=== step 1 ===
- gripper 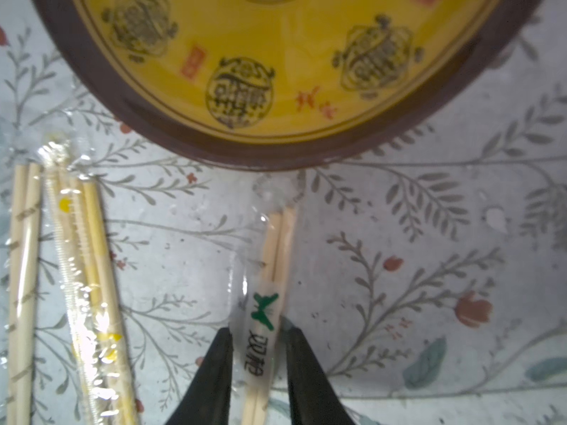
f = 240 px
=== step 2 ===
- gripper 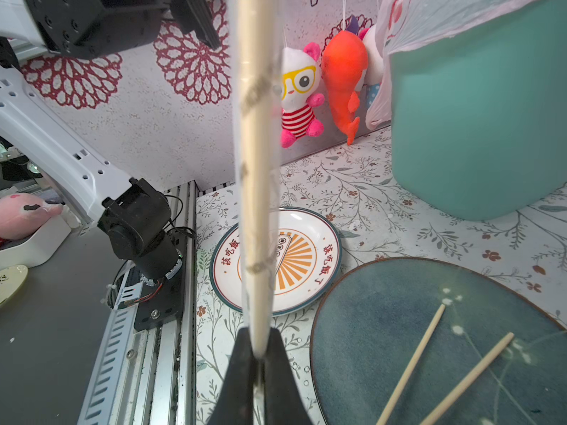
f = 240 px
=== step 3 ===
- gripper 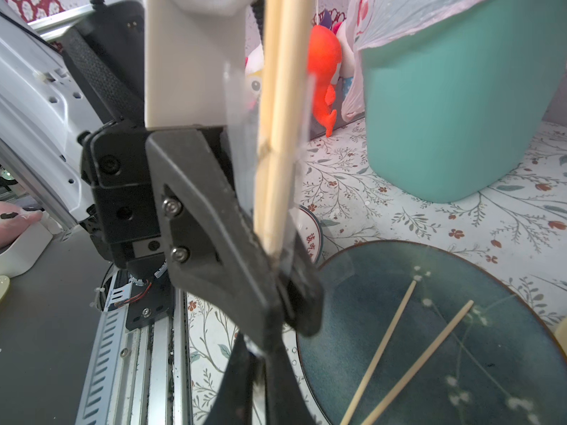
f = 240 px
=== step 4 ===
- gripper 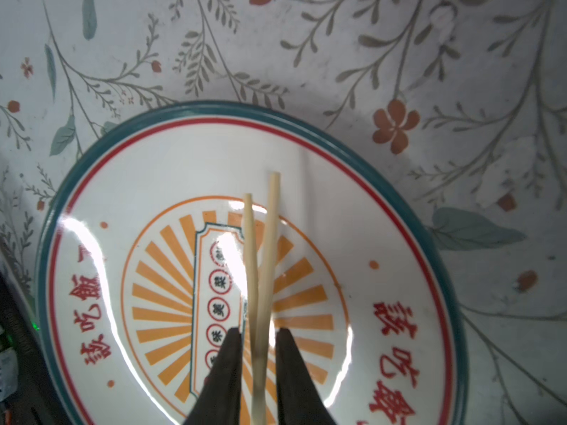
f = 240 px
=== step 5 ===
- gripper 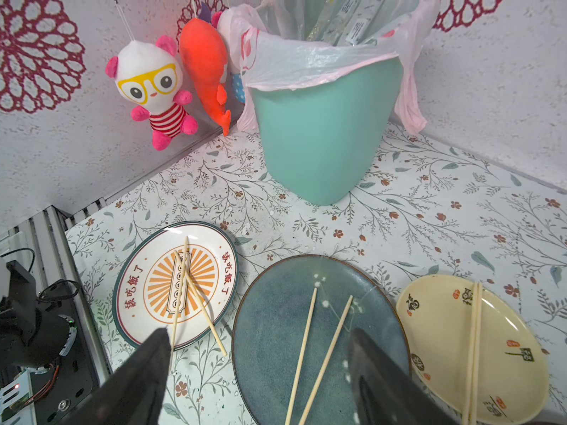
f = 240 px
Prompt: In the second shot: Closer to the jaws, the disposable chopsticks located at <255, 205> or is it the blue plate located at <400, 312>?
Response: Closer one's the disposable chopsticks.

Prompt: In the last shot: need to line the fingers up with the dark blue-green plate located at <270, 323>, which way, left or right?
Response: That's right.

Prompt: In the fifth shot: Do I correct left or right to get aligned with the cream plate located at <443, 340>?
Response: Right, no doubt.

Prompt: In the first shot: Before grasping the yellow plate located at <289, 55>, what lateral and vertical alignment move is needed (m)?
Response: About 0.009 m to the right and 0.095 m up.

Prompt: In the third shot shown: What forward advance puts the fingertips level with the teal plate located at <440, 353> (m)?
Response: Close to 0.082 m.

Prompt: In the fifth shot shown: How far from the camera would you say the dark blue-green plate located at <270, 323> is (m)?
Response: 0.331 m or so.

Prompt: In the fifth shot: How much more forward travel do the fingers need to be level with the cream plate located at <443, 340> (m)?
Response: Roughly 0.139 m ahead of the tips.

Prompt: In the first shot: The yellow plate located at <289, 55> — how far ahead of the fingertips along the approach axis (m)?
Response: Roughly 0.029 m ahead of the tips.

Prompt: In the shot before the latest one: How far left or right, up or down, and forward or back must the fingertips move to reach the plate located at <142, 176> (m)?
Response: That's 0.057 m to the left, 0.050 m up and 0.045 m forward.

